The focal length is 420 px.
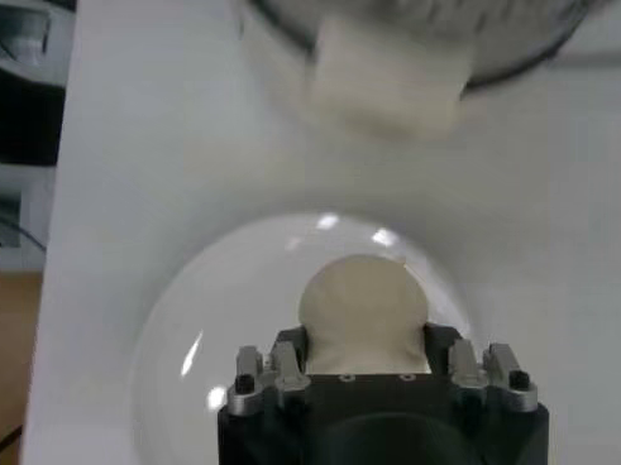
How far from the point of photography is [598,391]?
40.0 cm

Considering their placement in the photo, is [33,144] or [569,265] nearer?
[569,265]

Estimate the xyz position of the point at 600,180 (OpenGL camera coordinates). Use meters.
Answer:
(0.313, 0.057, -0.422)

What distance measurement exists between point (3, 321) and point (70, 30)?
0.695 metres

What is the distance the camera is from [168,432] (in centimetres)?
37.2

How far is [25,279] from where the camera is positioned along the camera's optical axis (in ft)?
3.510

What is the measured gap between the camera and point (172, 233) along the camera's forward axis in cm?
39.9

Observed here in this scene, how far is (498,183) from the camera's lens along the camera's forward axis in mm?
418

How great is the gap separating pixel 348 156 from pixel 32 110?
2.364ft

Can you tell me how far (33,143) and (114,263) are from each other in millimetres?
606

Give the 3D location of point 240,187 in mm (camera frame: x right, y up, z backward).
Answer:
(-65, 43, -406)

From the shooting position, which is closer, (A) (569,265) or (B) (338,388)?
(B) (338,388)

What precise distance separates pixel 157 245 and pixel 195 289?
2.35 inches

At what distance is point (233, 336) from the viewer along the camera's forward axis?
0.384 m

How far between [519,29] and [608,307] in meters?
0.340

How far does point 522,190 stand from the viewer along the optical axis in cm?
41.8

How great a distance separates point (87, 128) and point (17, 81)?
22.39 inches

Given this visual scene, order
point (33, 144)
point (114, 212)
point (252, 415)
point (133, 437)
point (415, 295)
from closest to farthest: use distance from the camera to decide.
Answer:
1. point (252, 415)
2. point (415, 295)
3. point (133, 437)
4. point (114, 212)
5. point (33, 144)

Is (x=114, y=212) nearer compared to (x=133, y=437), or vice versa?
(x=133, y=437)

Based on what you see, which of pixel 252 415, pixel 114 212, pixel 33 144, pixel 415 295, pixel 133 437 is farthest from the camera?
pixel 33 144

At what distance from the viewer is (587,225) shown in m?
0.417

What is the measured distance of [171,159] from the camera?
0.406 m

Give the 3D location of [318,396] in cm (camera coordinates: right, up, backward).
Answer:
(0.3, -6.0, -15.2)
